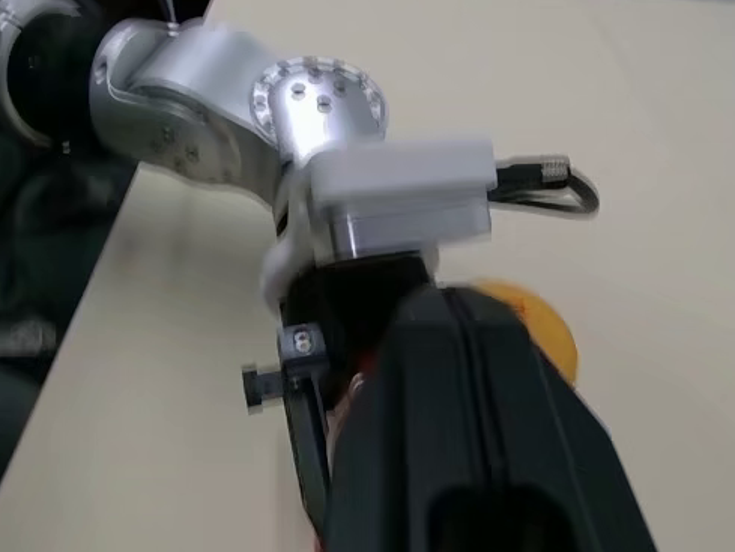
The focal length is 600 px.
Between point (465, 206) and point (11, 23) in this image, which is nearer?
point (465, 206)

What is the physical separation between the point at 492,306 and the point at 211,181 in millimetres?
197

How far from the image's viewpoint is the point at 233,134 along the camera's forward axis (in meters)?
0.226

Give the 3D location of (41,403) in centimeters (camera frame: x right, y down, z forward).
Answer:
(-14.5, 5.7, 26.9)

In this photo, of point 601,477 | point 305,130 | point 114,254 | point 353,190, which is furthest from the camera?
point 114,254

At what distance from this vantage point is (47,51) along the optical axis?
0.819ft

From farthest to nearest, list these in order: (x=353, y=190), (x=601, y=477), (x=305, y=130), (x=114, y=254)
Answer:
(x=114, y=254) > (x=305, y=130) > (x=353, y=190) > (x=601, y=477)

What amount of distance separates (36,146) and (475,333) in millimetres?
267

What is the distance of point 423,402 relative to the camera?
0.220 ft

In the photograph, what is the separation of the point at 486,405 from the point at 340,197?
0.081 m

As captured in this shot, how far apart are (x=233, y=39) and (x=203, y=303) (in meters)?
0.134

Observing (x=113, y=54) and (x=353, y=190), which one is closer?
(x=353, y=190)

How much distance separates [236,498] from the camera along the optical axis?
0.814 feet

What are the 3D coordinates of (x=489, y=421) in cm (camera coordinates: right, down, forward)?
(1.3, 1.6, 6.5)

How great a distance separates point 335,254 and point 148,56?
0.155m

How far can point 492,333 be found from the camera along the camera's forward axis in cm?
7.3

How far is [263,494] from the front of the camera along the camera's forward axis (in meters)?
0.250

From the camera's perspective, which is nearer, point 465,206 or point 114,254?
point 465,206

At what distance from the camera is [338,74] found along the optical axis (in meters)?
0.235

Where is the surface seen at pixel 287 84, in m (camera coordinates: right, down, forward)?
(-0.031, -0.074, 0.226)

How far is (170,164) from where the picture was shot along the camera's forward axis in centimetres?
25.2

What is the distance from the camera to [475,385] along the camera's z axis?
0.068m
